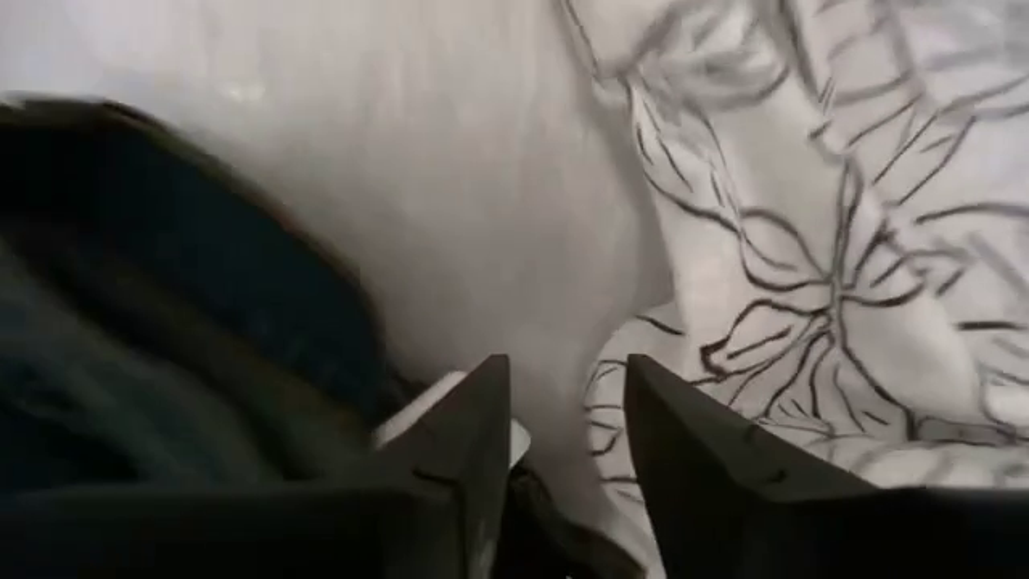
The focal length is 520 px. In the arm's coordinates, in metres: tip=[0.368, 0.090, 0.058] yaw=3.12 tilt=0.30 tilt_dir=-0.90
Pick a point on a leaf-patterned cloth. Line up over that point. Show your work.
Leaf-patterned cloth: at (827, 126)
Where the gripper would land: (583, 331)
Offset right in the picture ≈ 0.064 m
Offset up in the picture ≈ 0.058 m
Picture right, in the arm's axes = (cos(yaw), sin(yaw)) = (cos(3.12), sin(3.12)) = (-1.000, 0.022)
Picture up, in the arm's axes = (-sin(yaw), cos(yaw)) = (-0.022, -1.000)
Move = offset right × picture right + offset up × picture up = 0.064 × (-1.000, 0.022) + 0.058 × (-0.022, -1.000) = (-0.065, -0.057) m
Target = tip + move = (0.368, 0.090) + (-0.065, -0.057) = (0.303, 0.033) m
Length of the move = √((-0.065)² + (-0.057)²) = 0.086 m
Lined up before moving (within 0.02 m)? 0.086 ≥ 0.02, so no
